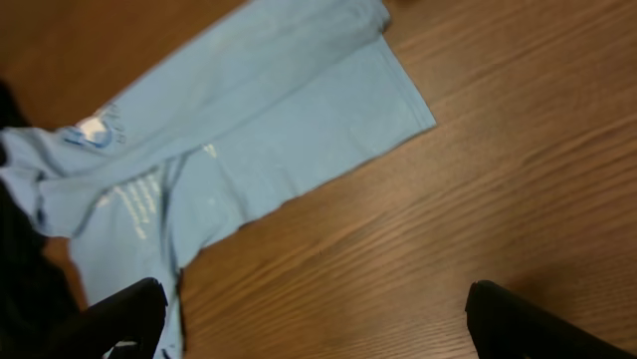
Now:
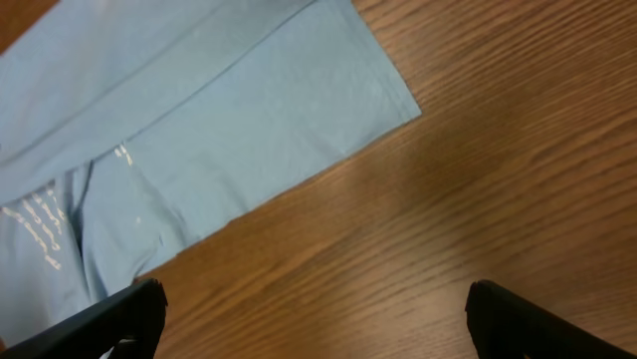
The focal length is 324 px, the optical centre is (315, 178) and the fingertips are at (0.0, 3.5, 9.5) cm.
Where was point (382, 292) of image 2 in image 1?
[400, 270]
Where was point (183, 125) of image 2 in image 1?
[257, 129]
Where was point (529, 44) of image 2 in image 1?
[519, 76]
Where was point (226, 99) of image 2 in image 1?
[290, 111]
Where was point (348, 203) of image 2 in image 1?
[377, 193]
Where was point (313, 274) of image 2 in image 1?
[343, 252]
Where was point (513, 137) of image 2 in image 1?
[508, 143]
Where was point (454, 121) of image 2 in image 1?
[462, 130]
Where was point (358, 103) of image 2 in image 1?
[389, 116]
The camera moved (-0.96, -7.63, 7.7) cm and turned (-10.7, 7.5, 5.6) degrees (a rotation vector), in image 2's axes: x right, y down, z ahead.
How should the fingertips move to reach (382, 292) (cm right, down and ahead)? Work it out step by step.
Match in image 1: (400, 270)
Lens distortion: small
Corrected for the turn = (400, 270) rotated by (10.7, -7.5, -5.6) degrees = (359, 200)
Parallax in y = 200 − 292 = -92 px
Pixels from centre = 200 − 178 = 22 px
Depth = (focal length × move down − pixels from centre × move ahead) ÷ parallax = (324 × (-7.63) − 22 × 7.7) ÷ (-92) = (-2472.12 − 169.4) ÷ (-92) = -2641.52 ÷ (-92) = 28.7 cm
Right of the camera = (x − centre x) × depth ÷ focal length = (382 − 315) × 28.7 ÷ 324 = 5.9 cm
Down from the camera = (y − centre y) × depth ÷ focal length = (292 − 178) × 28.7 ÷ 324 = 10.1 cm
Offset = (right, down, depth) − fingertips = (5.9, 10.1, 28.7) − (0.0, 3.5, 9.5) = (5.9, 6.6, 19.2) cm
Would the fingertips close on that exact spot? no
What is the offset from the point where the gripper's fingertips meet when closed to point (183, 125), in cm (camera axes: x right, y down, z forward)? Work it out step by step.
Match in image 1: (257, 129)
Lens distortion: small
Corrected for the turn = (257, 129) rotated by (10.7, -7.5, -5.6) degrees = (200, 70)
Parallax in y = 70 − 125 = -55 px
Pixels from centre = 70 − 178 = -108 px
Depth = (focal length × move down − pixels from centre × move ahead) ÷ parallax = (324 × (-7.63) − (-108) × 7.7) ÷ (-55) = (-2472.12 − (-831.6)) ÷ (-55) = -1640.52 ÷ (-55) = 29.8 cm
Right of the camera = (x − centre x) × depth ÷ focal length = (183 − 315) × 29.8 ÷ 324 = -12.1 cm
Down from the camera = (y − centre y) × depth ÷ focal length = (125 − 178) × 29.8 ÷ 324 = -4.9 cm
Offset = (right, down, depth) − fingertips = (-12.1, -4.9, 29.8) − (0.0, 3.5, 9.5) = (-12.1, -8.4, 20.3) cm
Would the fingertips close on that exact spot? no
